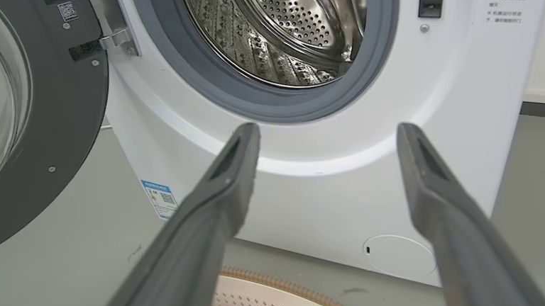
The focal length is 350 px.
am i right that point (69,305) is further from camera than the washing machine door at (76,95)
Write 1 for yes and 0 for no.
1

